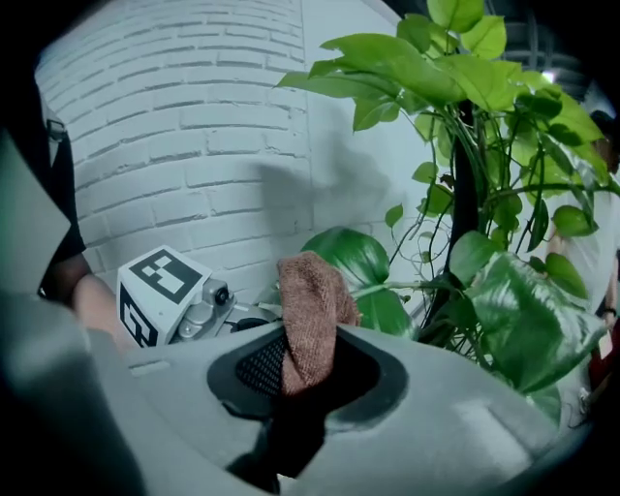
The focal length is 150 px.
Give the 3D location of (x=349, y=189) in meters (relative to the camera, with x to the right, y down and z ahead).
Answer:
(0.117, -0.181, 0.431)

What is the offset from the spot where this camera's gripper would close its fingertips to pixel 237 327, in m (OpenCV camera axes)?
(-0.067, 0.028, 0.021)

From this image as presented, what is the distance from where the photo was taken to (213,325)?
0.109 m

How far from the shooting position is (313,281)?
0.313 feet

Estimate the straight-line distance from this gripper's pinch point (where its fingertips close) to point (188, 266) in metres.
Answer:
0.121

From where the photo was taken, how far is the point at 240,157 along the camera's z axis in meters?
0.269

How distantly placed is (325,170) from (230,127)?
0.256m

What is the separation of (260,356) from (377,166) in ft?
1.958

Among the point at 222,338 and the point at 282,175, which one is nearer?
the point at 222,338

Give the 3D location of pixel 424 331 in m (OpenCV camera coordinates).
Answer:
(0.296, 0.221, 0.295)

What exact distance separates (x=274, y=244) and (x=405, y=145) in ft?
2.322

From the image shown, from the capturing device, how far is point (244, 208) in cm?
30.4

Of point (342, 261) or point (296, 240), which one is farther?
point (296, 240)

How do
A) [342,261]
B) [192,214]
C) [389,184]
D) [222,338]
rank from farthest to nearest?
[389,184]
[192,214]
[342,261]
[222,338]

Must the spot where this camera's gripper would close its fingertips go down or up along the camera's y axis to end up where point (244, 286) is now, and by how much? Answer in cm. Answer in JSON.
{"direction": "down", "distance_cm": 4.6}

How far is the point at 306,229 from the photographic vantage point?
39.5cm

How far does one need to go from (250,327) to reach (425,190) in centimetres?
102.1

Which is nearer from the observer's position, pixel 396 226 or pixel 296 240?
pixel 296 240

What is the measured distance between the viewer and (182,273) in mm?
108

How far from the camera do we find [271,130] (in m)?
0.282

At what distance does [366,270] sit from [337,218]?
0.975ft

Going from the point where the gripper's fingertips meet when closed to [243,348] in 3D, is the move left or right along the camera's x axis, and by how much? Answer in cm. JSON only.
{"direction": "left", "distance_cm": 2.6}

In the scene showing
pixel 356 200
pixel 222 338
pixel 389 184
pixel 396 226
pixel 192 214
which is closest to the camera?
pixel 222 338

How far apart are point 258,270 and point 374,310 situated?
11.74 inches

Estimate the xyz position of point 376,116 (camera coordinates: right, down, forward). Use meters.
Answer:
(0.150, -0.303, 0.256)

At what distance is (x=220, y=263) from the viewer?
304mm

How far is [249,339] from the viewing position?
70mm
